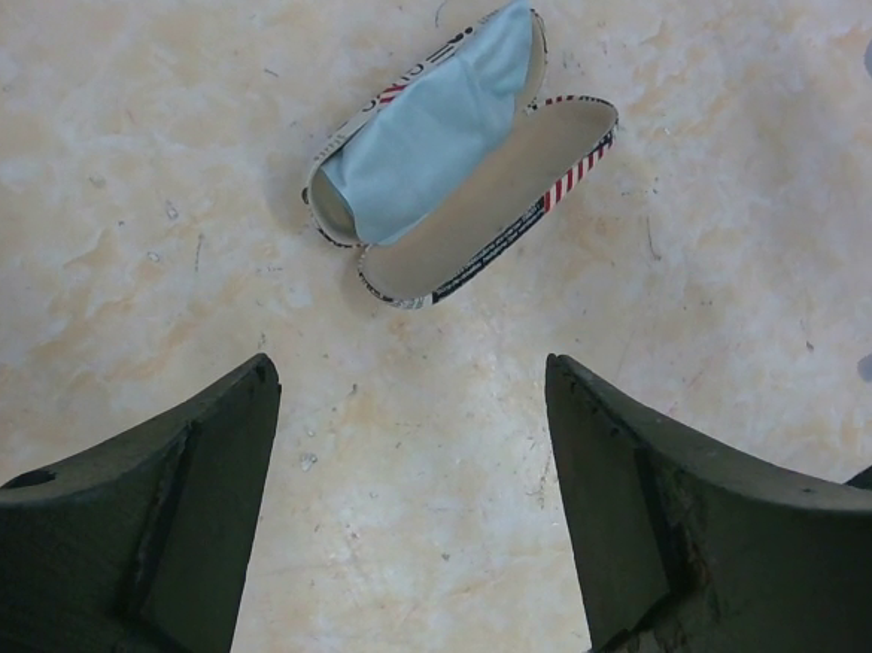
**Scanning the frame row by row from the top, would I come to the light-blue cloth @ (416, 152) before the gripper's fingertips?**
Yes.

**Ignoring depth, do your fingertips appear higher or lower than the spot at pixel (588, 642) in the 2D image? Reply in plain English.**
The fingertips are higher in the 2D image.

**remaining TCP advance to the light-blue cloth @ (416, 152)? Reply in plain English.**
Approximately 15.8cm.

